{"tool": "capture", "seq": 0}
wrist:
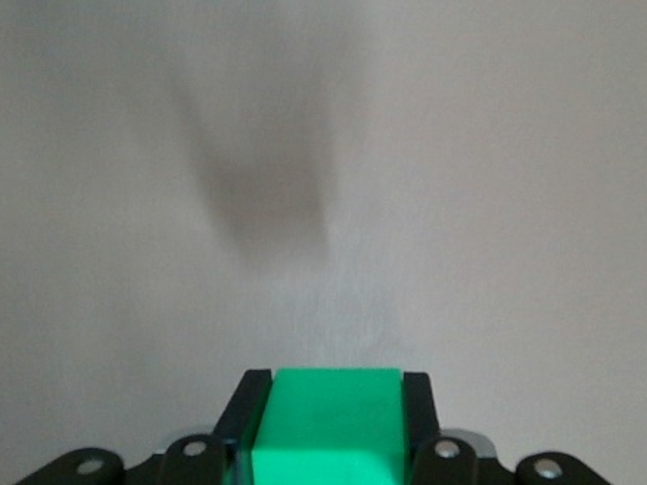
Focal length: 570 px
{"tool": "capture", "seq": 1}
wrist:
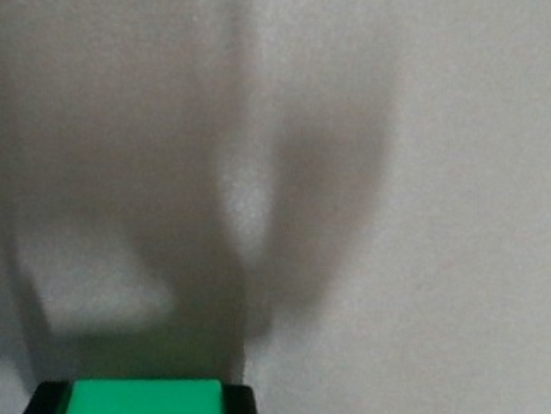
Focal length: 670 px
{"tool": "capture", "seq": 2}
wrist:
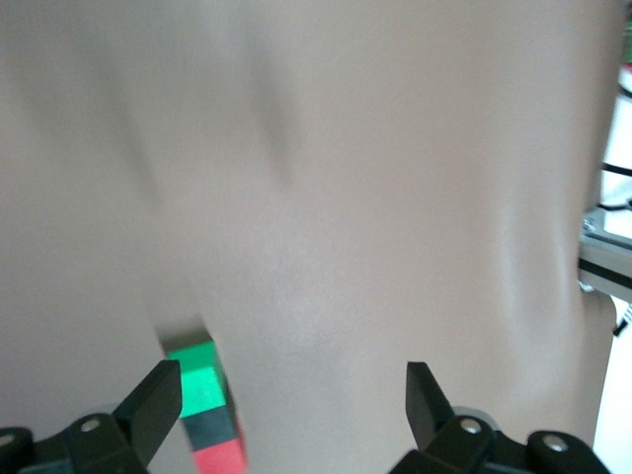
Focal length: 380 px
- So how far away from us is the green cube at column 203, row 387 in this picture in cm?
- ~27.8cm
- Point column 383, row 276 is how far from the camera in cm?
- ~32.1cm
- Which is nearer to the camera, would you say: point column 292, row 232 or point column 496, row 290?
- point column 292, row 232
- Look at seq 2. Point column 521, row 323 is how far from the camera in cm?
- ~37.1cm
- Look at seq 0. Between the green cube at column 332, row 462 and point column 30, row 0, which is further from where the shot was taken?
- point column 30, row 0
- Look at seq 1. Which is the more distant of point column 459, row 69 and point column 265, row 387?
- point column 265, row 387
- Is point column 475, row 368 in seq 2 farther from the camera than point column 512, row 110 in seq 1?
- yes
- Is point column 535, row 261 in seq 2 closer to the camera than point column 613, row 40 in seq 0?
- no
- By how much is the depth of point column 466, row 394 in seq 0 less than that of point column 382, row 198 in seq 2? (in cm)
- 4.2cm
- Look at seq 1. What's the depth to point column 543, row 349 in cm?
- ~17.0cm
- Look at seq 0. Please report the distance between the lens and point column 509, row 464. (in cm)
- ~27.0cm
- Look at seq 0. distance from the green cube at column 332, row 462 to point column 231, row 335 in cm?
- ~12.3cm
